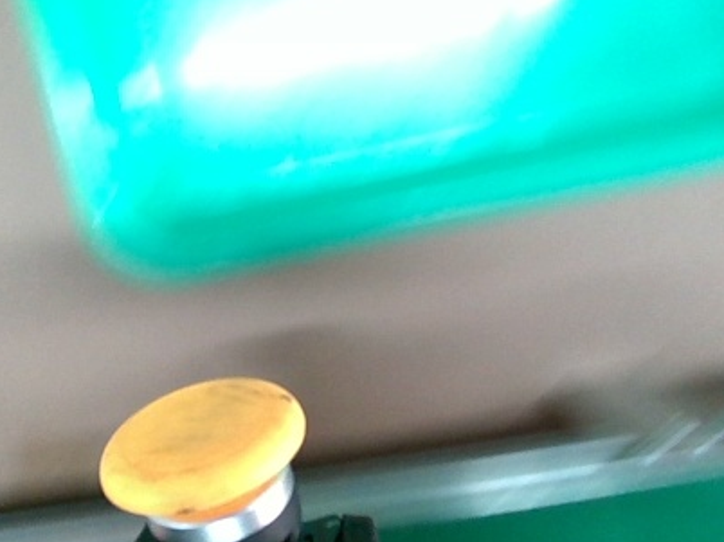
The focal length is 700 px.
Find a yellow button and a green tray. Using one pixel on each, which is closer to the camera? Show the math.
Yellow button: at (204, 447), depth ~ 13.1 cm
Green tray: at (292, 60), depth ~ 23.3 cm
Depths: 13.1 < 23.3
Answer: yellow button
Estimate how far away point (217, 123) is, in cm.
23.8
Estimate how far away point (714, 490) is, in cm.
19.4
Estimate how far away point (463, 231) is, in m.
0.245
